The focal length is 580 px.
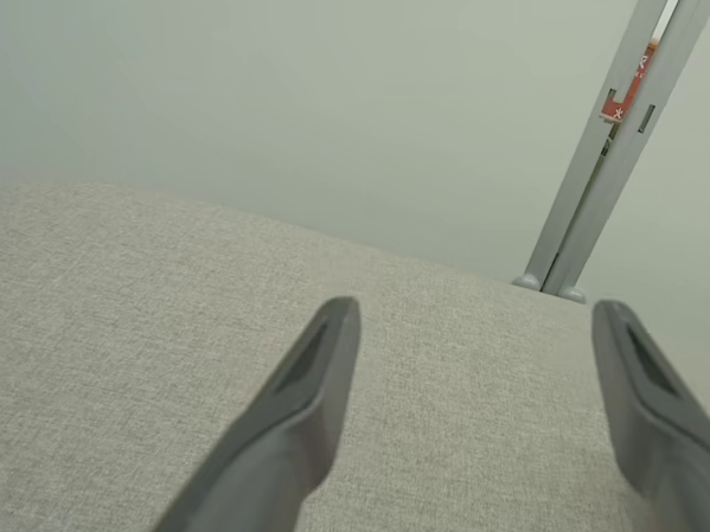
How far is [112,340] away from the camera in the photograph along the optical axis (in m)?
0.30

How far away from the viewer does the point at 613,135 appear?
2.185 feet

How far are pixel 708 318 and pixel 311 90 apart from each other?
2.026 feet

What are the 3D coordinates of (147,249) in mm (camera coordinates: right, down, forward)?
(-123, -10, 377)

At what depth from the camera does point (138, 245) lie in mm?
380

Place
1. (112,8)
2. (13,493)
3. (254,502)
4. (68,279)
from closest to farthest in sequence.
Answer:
(254,502) → (13,493) → (68,279) → (112,8)

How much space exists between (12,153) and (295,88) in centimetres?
37.4

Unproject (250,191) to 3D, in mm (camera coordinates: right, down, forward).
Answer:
(-127, -95, 768)

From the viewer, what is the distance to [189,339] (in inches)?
12.07

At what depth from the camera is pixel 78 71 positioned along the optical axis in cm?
73.0

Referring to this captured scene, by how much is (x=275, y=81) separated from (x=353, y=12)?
0.12 m

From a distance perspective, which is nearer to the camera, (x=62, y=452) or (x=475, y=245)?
(x=62, y=452)

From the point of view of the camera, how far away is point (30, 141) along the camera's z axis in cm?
78.3

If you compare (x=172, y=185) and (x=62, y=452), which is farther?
(x=172, y=185)

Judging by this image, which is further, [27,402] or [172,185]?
[172,185]

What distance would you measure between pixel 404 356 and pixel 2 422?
0.18m

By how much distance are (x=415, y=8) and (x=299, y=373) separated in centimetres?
62.2

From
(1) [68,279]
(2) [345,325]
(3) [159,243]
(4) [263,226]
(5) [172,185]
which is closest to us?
(2) [345,325]

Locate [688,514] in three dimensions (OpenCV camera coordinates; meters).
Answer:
(0.039, 0.030, 0.062)

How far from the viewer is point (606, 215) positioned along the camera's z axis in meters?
0.71

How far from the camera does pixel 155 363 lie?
289 mm

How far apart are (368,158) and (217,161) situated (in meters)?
0.19

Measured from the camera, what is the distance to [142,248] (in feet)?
1.24
